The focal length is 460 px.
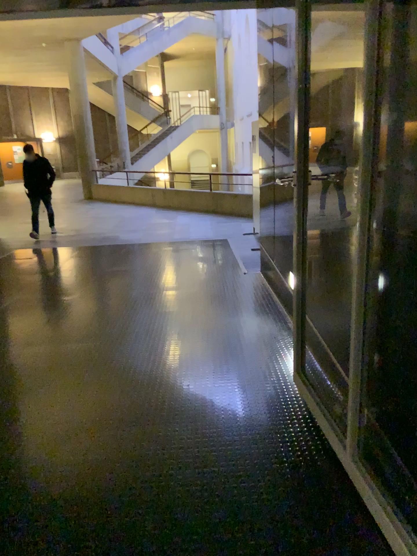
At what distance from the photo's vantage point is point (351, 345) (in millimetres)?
1579

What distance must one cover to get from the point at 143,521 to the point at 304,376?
1.05 meters

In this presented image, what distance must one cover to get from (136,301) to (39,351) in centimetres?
113

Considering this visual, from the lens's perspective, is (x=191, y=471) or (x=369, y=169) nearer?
(x=369, y=169)

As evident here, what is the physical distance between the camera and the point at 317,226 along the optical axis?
2850mm

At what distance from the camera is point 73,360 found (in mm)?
3004

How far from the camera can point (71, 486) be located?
178cm

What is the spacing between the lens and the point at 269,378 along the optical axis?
2.64 m

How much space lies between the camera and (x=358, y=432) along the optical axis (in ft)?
5.41

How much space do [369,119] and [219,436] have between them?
1.46 metres

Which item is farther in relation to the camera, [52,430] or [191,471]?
[52,430]

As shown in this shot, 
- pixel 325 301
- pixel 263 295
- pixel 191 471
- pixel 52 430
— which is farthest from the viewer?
pixel 263 295

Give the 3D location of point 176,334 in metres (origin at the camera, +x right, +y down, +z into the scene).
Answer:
(-0.23, 0.46, 3.39)

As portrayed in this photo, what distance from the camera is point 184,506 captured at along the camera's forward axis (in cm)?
165

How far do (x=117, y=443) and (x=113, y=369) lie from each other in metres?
0.84

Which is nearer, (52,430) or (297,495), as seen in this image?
(297,495)

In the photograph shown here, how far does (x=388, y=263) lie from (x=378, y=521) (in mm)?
796

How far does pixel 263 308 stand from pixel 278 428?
179 centimetres

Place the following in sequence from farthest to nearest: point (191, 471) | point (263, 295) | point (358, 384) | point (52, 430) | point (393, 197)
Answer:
point (263, 295) > point (52, 430) > point (191, 471) > point (358, 384) > point (393, 197)

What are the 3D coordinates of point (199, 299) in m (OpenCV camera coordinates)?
(-0.07, 0.25, 4.12)

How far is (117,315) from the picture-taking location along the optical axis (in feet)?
12.5

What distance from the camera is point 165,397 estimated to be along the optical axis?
8.09ft

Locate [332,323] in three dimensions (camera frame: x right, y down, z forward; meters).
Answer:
(0.75, 0.31, 2.76)
